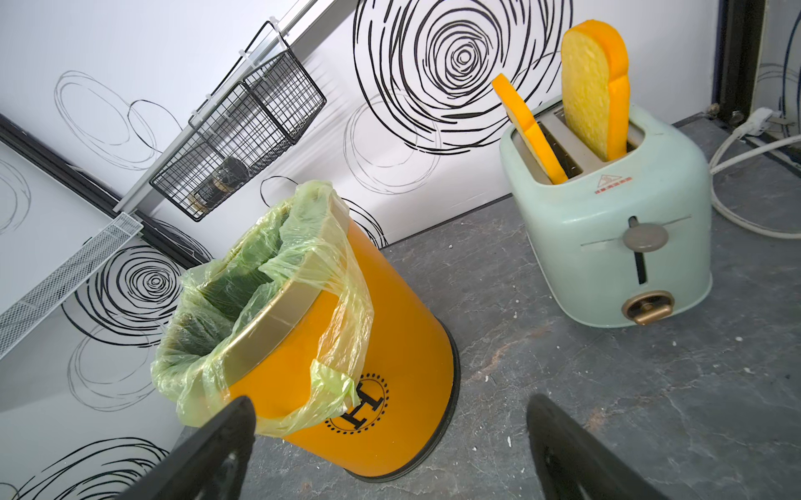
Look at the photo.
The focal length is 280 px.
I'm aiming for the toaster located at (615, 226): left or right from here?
Looks like right.
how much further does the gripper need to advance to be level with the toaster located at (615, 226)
That'd be 5.5 in.
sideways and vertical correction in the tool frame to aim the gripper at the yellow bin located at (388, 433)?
The gripper should go 0.2 in left and 8.1 in down.
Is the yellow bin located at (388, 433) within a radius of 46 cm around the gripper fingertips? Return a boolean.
True
